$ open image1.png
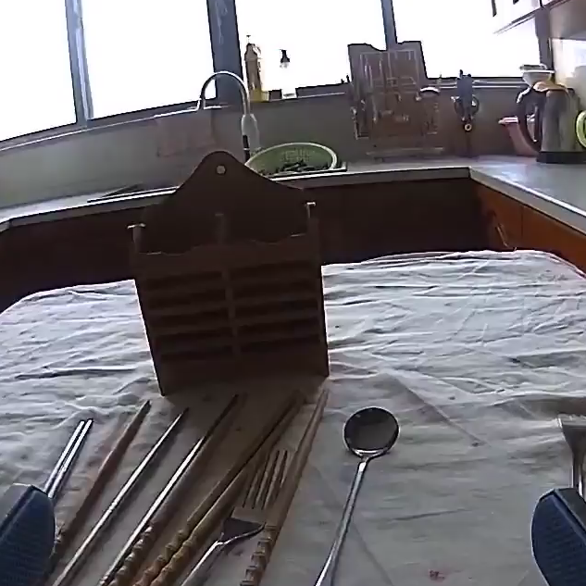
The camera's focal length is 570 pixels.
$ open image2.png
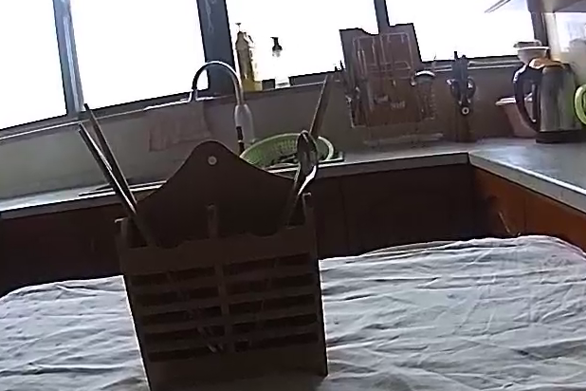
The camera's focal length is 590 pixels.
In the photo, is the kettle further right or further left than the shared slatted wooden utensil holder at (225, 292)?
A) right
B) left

A

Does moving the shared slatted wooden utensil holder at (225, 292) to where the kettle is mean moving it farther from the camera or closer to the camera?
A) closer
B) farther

B

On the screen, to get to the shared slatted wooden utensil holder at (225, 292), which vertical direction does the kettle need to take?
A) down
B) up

A

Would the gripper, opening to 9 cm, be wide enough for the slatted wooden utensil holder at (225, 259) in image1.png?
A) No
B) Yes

A

